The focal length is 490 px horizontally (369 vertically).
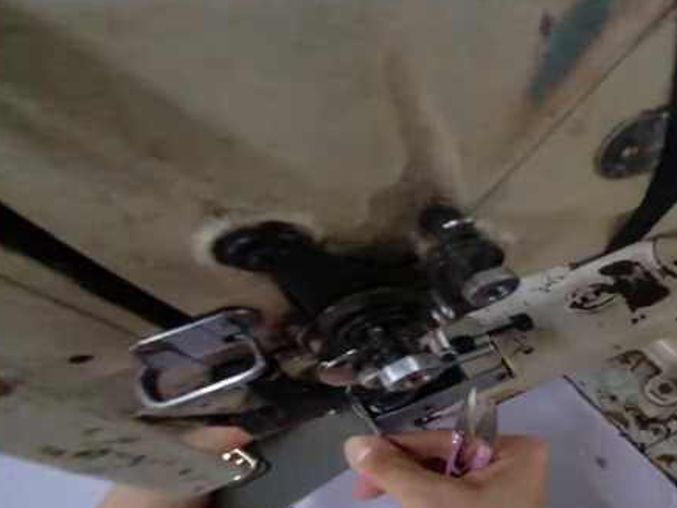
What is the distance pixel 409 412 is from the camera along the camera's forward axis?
10.37 inches

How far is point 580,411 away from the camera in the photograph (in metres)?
0.345

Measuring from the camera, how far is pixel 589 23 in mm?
76

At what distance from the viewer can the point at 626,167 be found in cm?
10.1

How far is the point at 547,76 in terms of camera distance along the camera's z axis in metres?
0.081

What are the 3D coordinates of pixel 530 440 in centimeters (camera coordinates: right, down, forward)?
(8.2, 11.6, 20.7)

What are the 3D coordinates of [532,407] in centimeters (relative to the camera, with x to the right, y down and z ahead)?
(14.3, 16.2, 35.9)

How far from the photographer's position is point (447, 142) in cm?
8.8

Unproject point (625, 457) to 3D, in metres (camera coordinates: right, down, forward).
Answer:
(0.203, 0.206, 0.306)

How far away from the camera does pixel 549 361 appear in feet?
0.878

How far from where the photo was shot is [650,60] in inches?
3.20

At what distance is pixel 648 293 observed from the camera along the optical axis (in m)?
0.267
